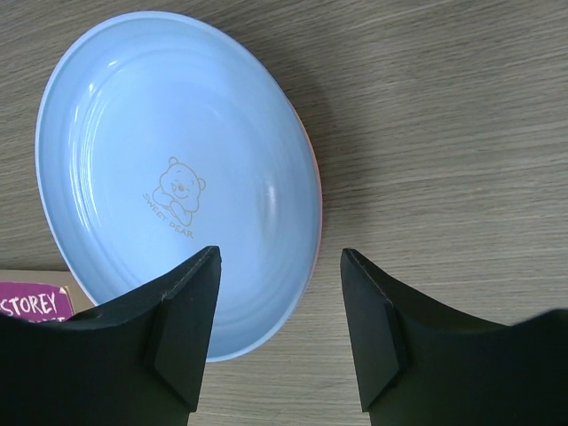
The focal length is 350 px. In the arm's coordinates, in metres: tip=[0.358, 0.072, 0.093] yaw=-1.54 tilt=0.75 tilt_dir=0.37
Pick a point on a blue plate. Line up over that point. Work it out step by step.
Blue plate: pixel (174, 150)
Going straight down, the gripper lands at: (303, 232)
Offset right in the image ≈ -0.088 m
Offset up in the image ≈ 0.043 m
Image right, in the arm's axes = (cos(yaw), sin(yaw)) = (cos(-1.54), sin(-1.54)) = (0.031, -1.000)
Image up, in the arm's axes = (-sin(yaw), cos(yaw)) = (1.000, 0.031)
Move = offset right · image right + offset up · image up = -0.088 · (0.031, -1.000) + 0.043 · (1.000, 0.031) = (0.040, 0.089) m
Target = tip + move = (0.358, 0.072) + (0.040, 0.089) = (0.398, 0.161) m
Distance to move = √(0.040² + 0.089²) = 0.098 m
Lined up to begin with (within 0.02 m)? 0.098 ≥ 0.02, so no
